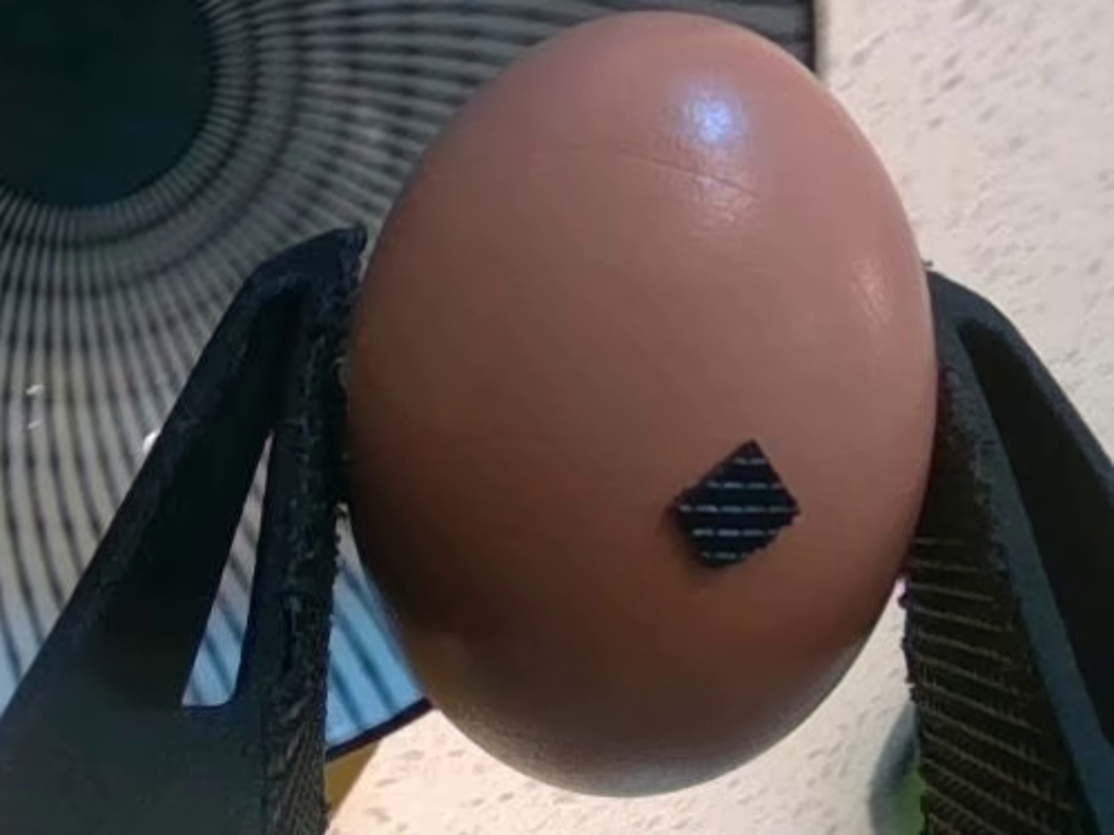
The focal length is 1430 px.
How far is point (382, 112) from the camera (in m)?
0.162
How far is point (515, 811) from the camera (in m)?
0.275
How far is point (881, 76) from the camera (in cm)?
23.4
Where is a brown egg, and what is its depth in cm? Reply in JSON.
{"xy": [647, 295], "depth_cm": 9.1}
